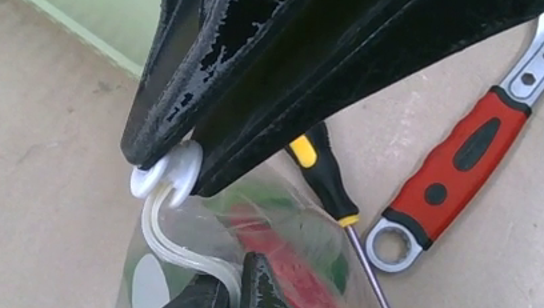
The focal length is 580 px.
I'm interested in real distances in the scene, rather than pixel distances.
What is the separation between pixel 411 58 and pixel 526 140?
0.982 ft

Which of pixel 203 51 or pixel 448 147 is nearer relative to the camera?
pixel 203 51

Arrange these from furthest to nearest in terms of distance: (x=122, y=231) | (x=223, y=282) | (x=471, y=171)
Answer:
(x=122, y=231), (x=471, y=171), (x=223, y=282)

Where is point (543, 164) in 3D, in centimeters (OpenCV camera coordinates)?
(16.7, 0.7, 35.3)

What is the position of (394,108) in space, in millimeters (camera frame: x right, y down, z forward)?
(79, -29, 373)

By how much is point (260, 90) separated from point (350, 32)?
0.079ft

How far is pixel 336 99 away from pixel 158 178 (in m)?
0.043

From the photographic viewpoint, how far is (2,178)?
1.277ft

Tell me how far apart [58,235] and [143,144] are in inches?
11.33

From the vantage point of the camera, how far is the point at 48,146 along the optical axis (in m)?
0.393

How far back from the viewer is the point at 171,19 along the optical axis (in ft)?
0.386

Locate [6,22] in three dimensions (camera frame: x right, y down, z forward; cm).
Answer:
(-19.8, -9.8, 42.8)

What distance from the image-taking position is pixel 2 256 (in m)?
0.372

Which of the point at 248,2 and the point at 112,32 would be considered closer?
the point at 248,2

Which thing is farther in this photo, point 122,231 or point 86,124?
point 86,124

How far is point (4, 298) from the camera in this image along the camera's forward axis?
363 millimetres

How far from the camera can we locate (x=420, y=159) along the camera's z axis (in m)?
0.361

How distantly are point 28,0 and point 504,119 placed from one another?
0.962ft

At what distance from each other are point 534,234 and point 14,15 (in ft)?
1.279

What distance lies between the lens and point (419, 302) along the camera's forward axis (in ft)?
1.102

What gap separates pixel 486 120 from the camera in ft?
1.143

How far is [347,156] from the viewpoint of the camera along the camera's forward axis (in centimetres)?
36.7

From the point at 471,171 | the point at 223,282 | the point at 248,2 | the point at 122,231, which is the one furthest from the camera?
the point at 122,231
